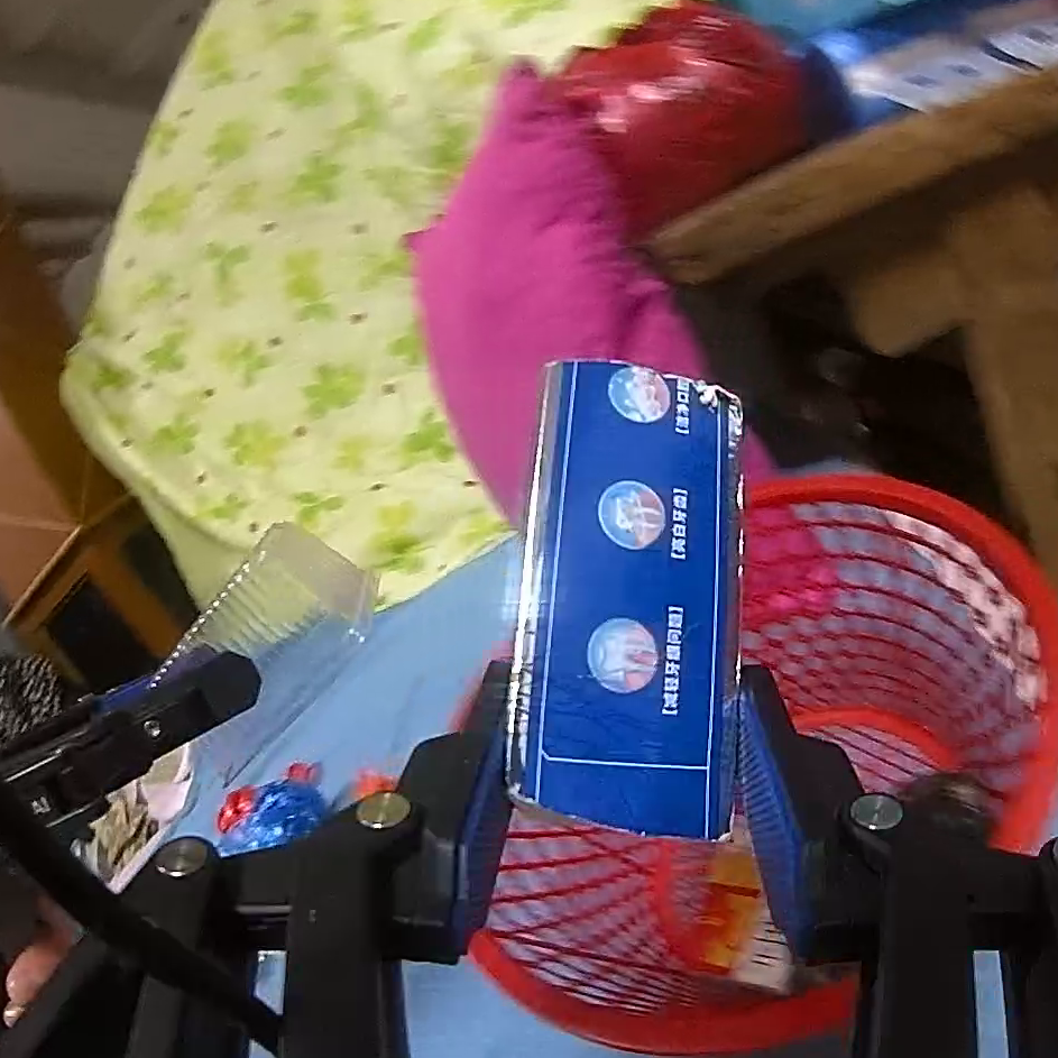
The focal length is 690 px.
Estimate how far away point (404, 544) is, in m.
1.10
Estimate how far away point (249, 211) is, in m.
1.09
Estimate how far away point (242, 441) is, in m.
1.18
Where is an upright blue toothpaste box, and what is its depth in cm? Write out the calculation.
Position in the image: (629, 582)
Opposite edges: (521, 593), (740, 605)
Size in pixels = sqrt((740 - 521)**2 + (605 - 593)**2) = 219 px
True size ~ 3.7 cm
Depth = focal length * true size / size in pixels = 690 * 3.7 / 219 = 11.7 cm
